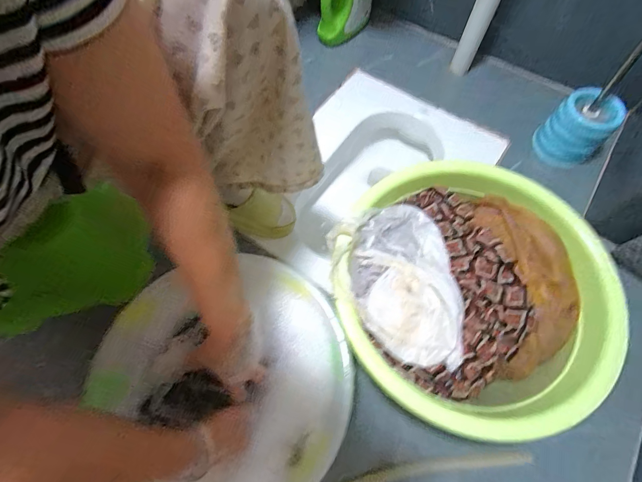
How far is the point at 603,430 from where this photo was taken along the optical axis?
53.1 cm

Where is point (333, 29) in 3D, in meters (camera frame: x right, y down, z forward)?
(0.036, -0.583, 0.878)

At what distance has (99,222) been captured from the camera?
530mm

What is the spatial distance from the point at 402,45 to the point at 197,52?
2.563 ft

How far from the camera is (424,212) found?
54.3 centimetres

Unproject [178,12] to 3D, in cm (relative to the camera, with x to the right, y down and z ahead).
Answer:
(-11.4, -18.3, 25.4)

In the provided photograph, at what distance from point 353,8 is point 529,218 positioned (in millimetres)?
712

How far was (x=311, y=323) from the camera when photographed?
0.494m

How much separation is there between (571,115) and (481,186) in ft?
1.144

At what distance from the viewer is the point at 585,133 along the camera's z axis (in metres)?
0.666

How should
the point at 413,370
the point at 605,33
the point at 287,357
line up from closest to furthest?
the point at 413,370
the point at 287,357
the point at 605,33

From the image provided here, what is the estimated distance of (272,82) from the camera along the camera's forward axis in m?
0.349

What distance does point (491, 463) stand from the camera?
48.5 centimetres

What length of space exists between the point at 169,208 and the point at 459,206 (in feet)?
1.442

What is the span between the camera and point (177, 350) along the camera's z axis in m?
0.487

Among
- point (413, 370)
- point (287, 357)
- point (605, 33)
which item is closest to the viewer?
point (413, 370)

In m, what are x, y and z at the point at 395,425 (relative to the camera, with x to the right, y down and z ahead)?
(0.123, 0.303, 0.522)

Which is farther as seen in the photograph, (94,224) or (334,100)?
(334,100)

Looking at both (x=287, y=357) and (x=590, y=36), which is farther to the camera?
(x=590, y=36)

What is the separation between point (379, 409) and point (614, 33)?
37.05 inches

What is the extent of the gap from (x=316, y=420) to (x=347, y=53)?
3.005 feet

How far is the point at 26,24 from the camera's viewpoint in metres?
0.161

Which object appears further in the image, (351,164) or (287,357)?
(351,164)
